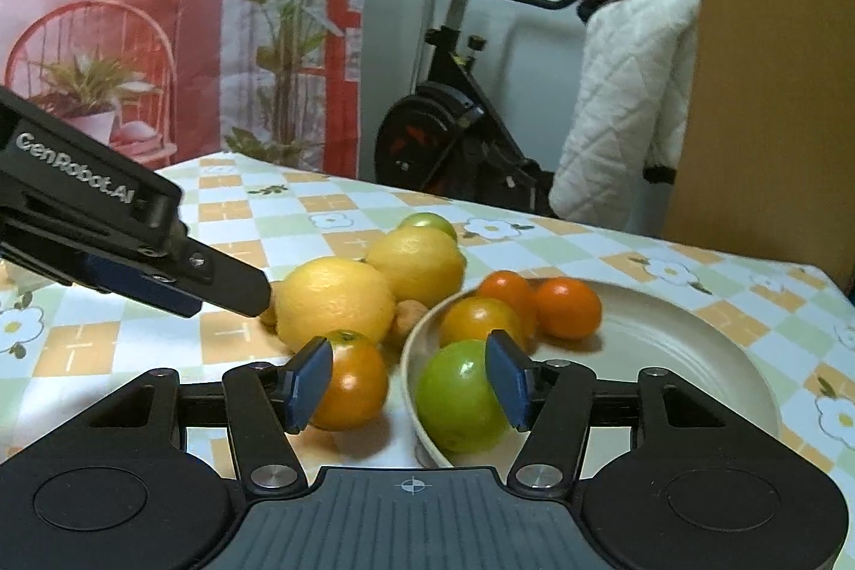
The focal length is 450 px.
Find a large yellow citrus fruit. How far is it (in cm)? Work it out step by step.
Position in the image: (423, 264)
Edge pixels: (394, 230), (447, 297)
Span in the image = √((447 - 394)² + (297 - 230)²) = 85 px
Actual span ≈ 5.3 cm
Distance from the camera = focal length · actual span / span in the image = 450 · 5.3 / 85 = 28.1 cm
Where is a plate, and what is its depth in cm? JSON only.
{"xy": [644, 329], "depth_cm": 25.3}
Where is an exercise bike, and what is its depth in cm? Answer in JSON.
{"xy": [443, 139], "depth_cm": 128.4}
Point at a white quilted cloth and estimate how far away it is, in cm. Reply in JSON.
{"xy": [641, 41], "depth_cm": 65.2}
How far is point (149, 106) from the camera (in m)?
0.849
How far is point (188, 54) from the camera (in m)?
0.863
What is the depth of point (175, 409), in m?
0.070
